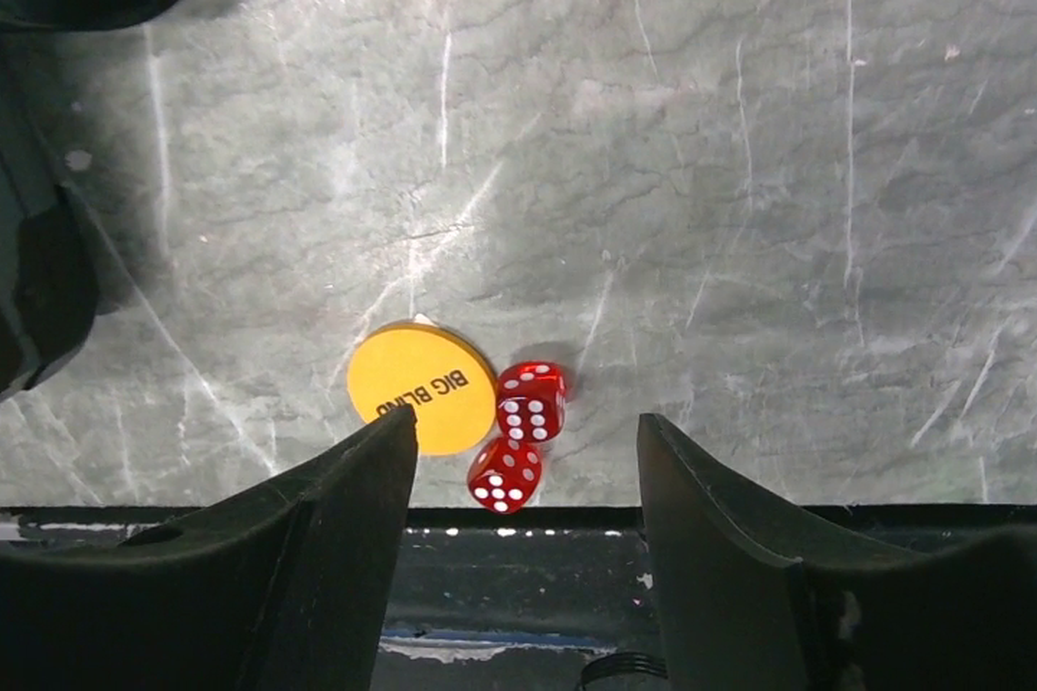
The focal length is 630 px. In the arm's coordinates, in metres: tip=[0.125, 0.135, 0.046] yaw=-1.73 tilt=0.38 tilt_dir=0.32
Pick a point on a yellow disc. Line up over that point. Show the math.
Yellow disc: pixel (416, 367)
Going straight down, the gripper lands at: (553, 342)
Offset right in the picture ≈ -0.041 m
Offset up in the picture ≈ -0.011 m
Picture right, in the arm's axes = (cos(yaw), sin(yaw)) = (cos(-1.73), sin(-1.73)) = (-0.159, -0.987)
Picture up, in the arm's axes = (-sin(yaw), cos(yaw)) = (0.987, -0.159)
Move = offset right × picture right + offset up × picture up = -0.041 × (-0.159, -0.987) + (-0.011) × (0.987, -0.159) = (-0.004, 0.042) m
Target = tip + move = (0.125, 0.135) + (-0.004, 0.042) = (0.121, 0.177) m
Length of the move = √((-0.004)² + 0.042²) = 0.042 m
Lined up already (within 0.02 m)? 0.042 ≥ 0.02, so no
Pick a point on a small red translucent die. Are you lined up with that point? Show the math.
Small red translucent die: pixel (504, 471)
Going straight down, the gripper lands at: (553, 342)
Offset right in the picture ≈ -0.011 m
Offset up in the picture ≈ -0.036 m
Picture right, in the arm's axes = (cos(yaw), sin(yaw)) = (cos(-1.73), sin(-1.73)) = (-0.159, -0.987)
Picture up, in the arm's axes = (-sin(yaw), cos(yaw)) = (0.987, -0.159)
Move = offset right × picture right + offset up × picture up = -0.011 × (-0.159, -0.987) + (-0.036) × (0.987, -0.159) = (-0.034, 0.017) m
Target = tip + move = (0.125, 0.135) + (-0.034, 0.017) = (0.091, 0.152) m
Length of the move = √((-0.034)² + 0.017²) = 0.038 m
Lined up (within 0.02 m)? 0.038 ≥ 0.02, so no
